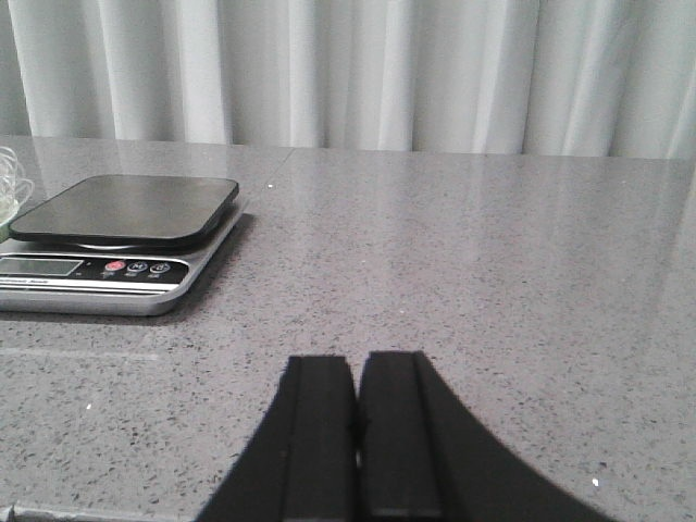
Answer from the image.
Between the surface at (16, 90) and the surface at (544, 19), the one more in the foreground is the surface at (544, 19).
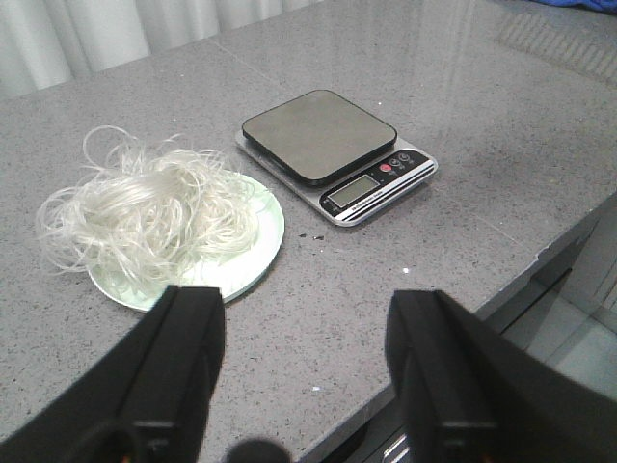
Between the surface at (352, 144) and the surface at (183, 133), the one more in the foreground is the surface at (352, 144).
